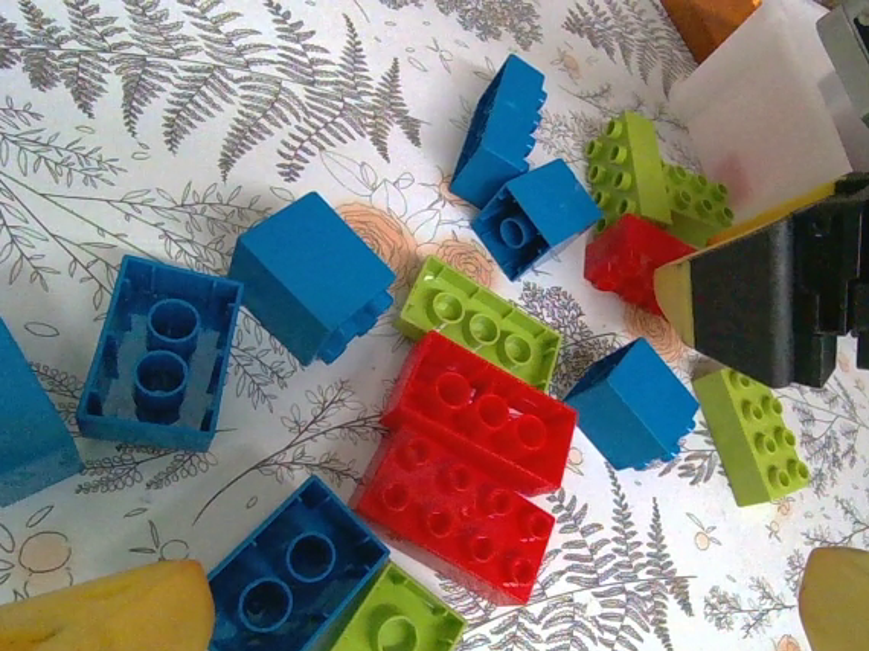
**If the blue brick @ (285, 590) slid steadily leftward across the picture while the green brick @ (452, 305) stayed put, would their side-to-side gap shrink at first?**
No.

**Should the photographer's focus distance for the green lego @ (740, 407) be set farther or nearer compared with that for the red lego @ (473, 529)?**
Farther.

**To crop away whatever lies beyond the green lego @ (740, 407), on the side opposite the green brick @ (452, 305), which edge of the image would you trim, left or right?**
Right.

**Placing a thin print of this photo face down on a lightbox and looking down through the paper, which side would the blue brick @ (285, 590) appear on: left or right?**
Right.

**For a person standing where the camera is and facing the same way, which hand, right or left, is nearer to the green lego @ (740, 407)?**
Right.

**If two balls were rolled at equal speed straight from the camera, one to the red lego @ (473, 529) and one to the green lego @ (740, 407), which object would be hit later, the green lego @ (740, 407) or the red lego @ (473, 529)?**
The green lego.

